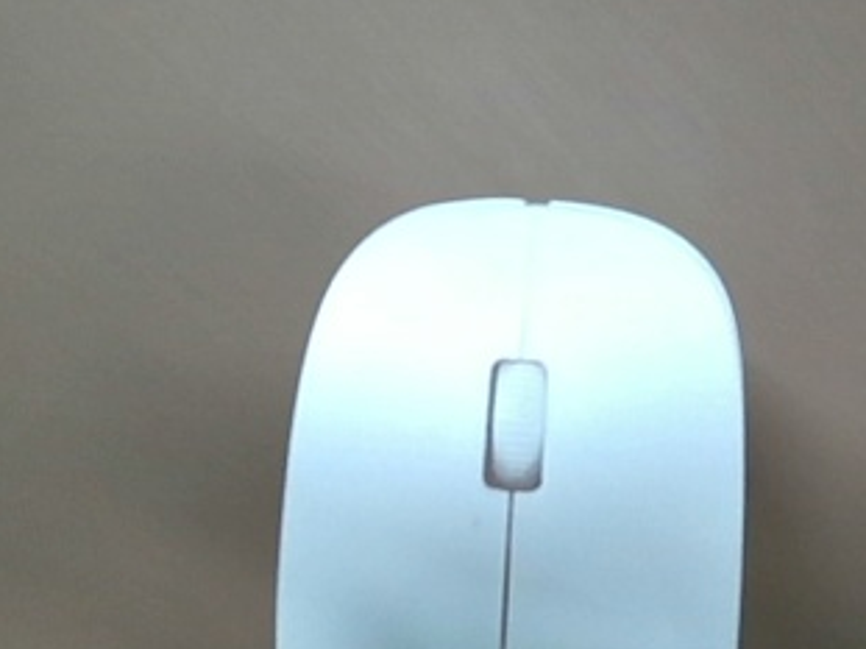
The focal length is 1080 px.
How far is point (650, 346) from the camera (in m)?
0.138
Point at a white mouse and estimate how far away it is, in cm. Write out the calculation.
Location: (513, 525)
Endpoints: (279, 586), (739, 586)
Span in the image = 739 - 279 = 460 px
Physical span ≈ 5.8 cm
Distance from the camera = focal length · physical span / span in the image = 1080 · 5.8 / 460 = 13.6 cm
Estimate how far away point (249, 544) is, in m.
0.217
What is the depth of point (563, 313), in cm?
13.8
